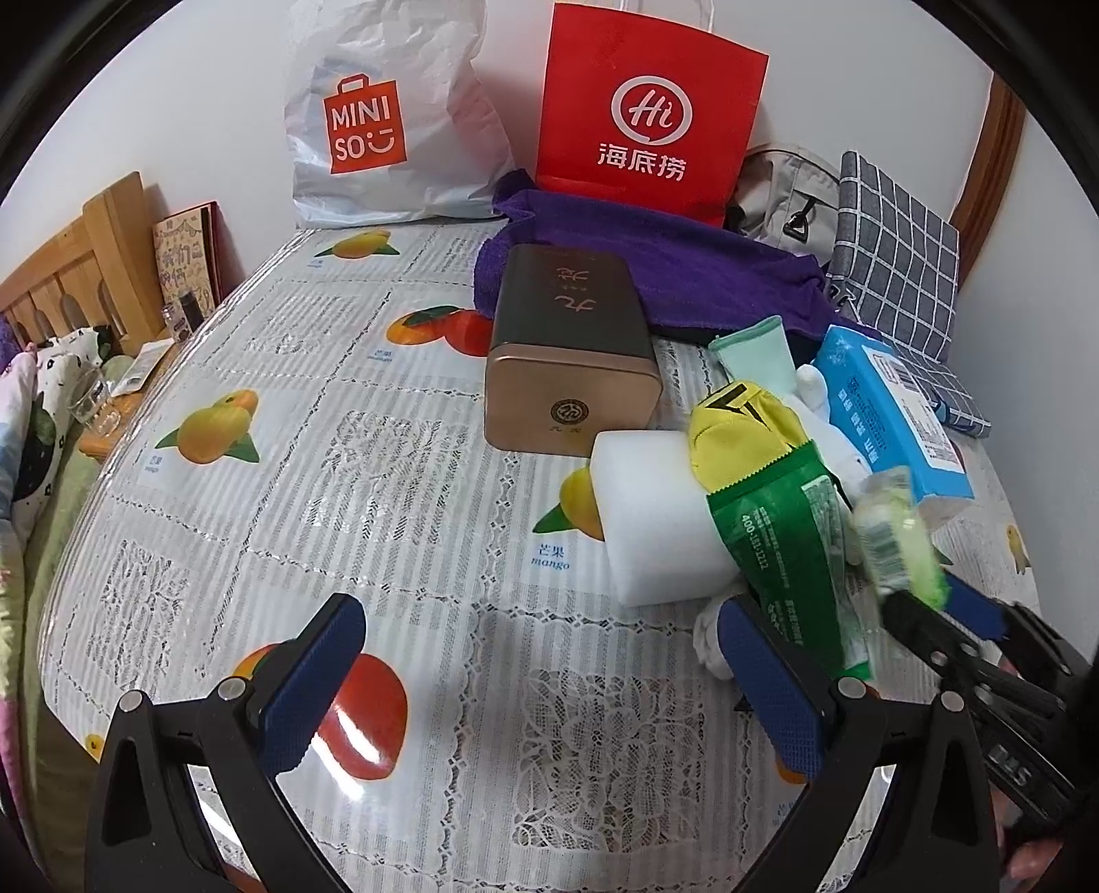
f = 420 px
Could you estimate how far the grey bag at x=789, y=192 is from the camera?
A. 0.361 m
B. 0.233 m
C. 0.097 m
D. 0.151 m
A
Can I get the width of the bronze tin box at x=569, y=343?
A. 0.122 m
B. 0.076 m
B
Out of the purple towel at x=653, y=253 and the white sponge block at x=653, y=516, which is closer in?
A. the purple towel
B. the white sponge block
B
